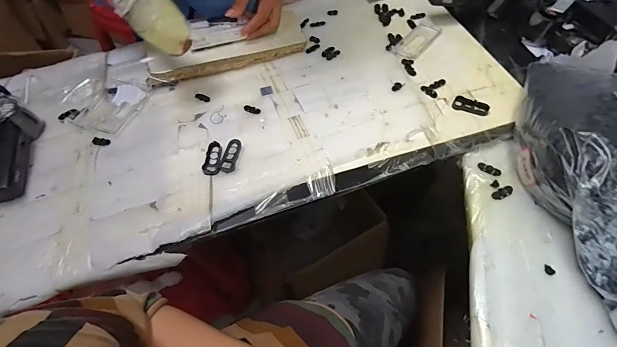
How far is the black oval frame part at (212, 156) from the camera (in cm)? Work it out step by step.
Endpoints: (218, 142), (207, 175)
Real size ~ 4.9 cm
Size in pixels = sqrt((218 - 207)**2 + (175 - 142)**2) = 35 px
Focal length ~ 330 px
Depth = focal length * real size / size in pixels = 330 * 4.9 / 35 = 46.2 cm
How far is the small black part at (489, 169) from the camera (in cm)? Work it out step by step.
Endpoints: (477, 164), (501, 174)
Real size ~ 3.4 cm
Size in pixels = sqrt((501 - 477)**2 + (174 - 164)**2) = 26 px
Depth = focal length * real size / size in pixels = 330 * 3.4 / 26 = 43.2 cm
